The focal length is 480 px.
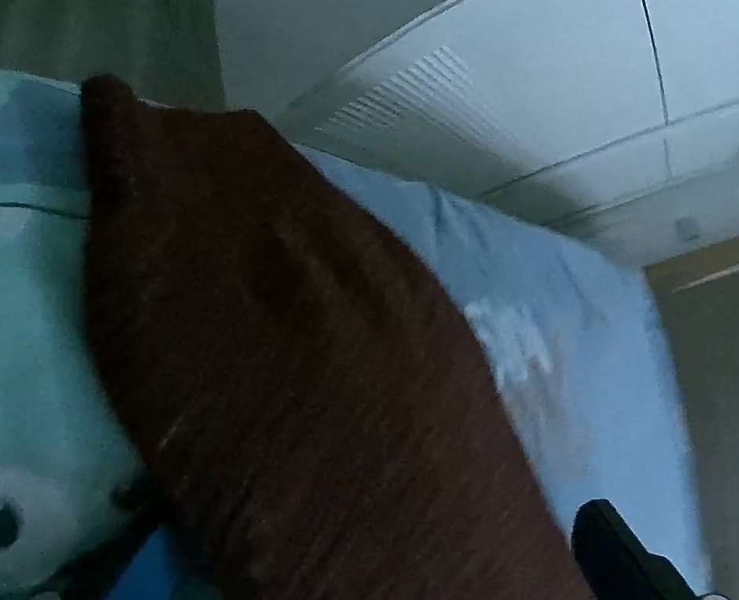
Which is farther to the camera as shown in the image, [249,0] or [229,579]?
[249,0]

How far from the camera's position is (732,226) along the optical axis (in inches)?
50.67

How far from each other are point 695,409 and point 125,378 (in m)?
1.70

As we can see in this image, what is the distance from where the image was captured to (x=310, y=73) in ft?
2.00

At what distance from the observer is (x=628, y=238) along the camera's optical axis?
5.044ft

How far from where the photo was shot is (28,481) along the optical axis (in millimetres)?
76

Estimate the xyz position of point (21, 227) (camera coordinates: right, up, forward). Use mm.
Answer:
(-87, 21, 96)

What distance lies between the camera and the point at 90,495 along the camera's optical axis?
86 mm

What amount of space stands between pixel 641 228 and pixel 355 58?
136.0cm

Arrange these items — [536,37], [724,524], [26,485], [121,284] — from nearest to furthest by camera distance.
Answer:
1. [26,485]
2. [121,284]
3. [536,37]
4. [724,524]

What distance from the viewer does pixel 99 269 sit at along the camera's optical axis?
0.333 feet

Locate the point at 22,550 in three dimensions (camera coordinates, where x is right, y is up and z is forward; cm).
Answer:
(-7.3, -4.8, 6.9)

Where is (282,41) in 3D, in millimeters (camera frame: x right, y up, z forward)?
(-131, 395, 644)

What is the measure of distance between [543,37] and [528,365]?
1.613 ft

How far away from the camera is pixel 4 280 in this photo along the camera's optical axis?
0.09 meters

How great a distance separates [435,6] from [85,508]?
0.60 meters

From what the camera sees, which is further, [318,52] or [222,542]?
[318,52]

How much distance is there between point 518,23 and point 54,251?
1.975 feet

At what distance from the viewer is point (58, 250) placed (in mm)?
102

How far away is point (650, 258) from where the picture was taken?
58.41 inches

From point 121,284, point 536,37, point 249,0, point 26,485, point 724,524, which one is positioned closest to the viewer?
point 26,485

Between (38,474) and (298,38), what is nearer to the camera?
(38,474)

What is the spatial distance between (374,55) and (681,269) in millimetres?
1358
